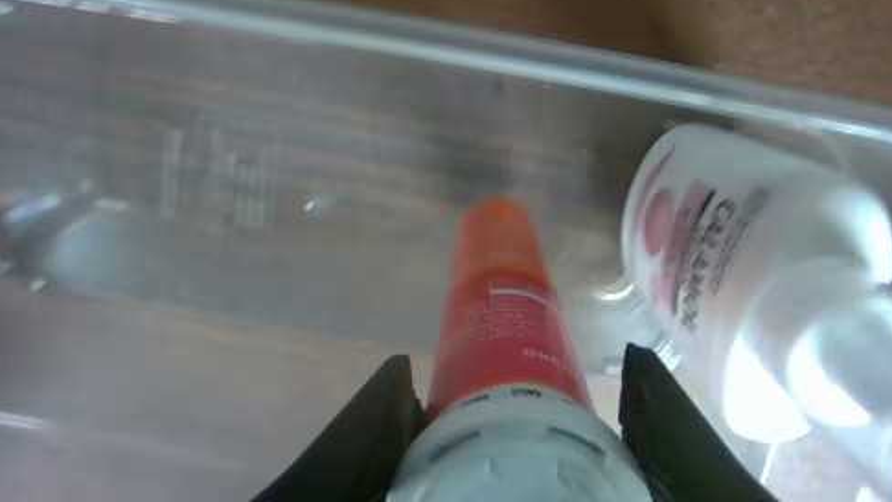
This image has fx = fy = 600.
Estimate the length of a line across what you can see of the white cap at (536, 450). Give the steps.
Actual size ≈ 2.7 cm
Edges: (411, 450), (626, 450)
Size in the image = 626 - 411 = 215 px
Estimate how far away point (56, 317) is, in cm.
23.6
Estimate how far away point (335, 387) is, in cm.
24.0
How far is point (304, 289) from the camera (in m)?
0.232
